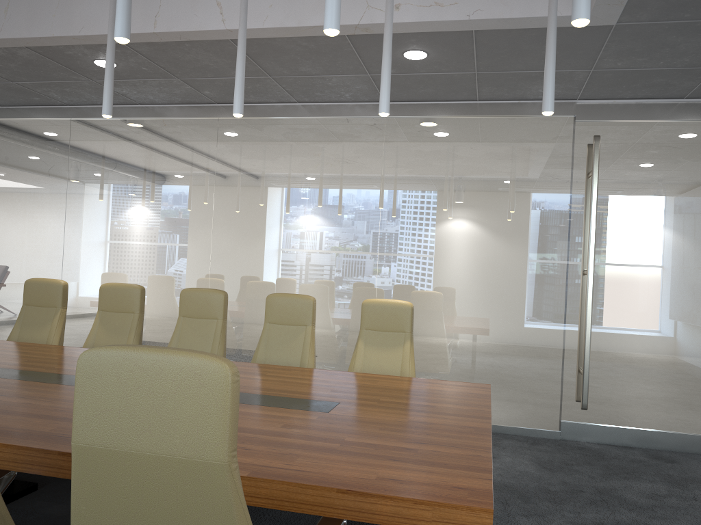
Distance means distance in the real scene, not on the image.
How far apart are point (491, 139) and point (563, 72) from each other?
1.17 meters

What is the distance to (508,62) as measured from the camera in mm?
5268

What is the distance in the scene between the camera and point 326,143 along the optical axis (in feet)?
22.5

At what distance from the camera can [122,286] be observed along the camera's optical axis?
5.41 m

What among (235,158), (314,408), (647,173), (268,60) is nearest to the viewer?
(314,408)

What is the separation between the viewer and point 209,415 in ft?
4.82

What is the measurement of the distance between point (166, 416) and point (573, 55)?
4.71 m

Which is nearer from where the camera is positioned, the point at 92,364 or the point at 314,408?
the point at 92,364

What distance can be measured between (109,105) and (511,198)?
4.02 m

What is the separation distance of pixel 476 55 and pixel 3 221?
626 cm

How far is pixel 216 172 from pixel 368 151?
6.02 ft

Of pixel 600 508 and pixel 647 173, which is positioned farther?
pixel 647 173

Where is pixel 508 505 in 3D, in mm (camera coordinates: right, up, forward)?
(1136, -1744, 4352)

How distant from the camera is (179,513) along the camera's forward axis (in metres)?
1.52

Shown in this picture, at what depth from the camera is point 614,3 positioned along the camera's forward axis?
13.2 ft

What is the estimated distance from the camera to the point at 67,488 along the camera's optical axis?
424 cm

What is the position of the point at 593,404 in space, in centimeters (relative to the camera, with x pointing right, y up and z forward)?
(249, -145, 621)

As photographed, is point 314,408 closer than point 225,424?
No

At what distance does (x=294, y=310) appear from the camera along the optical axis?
5045mm

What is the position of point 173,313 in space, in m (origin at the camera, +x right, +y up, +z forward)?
(-2.11, -0.61, 7.24)

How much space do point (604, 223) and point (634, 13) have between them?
251 centimetres

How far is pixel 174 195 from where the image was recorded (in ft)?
23.9

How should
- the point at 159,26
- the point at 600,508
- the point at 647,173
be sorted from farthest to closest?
the point at 647,173 > the point at 159,26 > the point at 600,508
